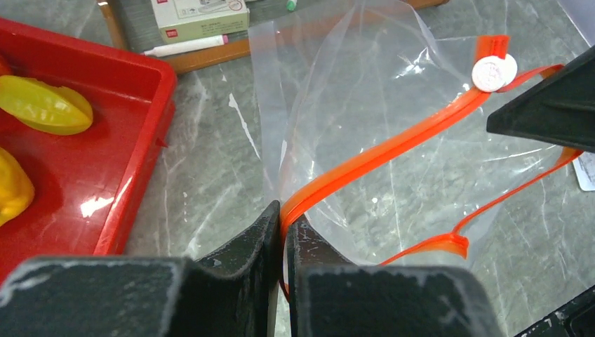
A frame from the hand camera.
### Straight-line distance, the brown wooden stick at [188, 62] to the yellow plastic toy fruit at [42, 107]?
6.5 in

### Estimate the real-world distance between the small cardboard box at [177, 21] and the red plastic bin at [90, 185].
8.7 in

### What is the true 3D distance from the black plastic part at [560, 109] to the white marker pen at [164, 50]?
15.7 in

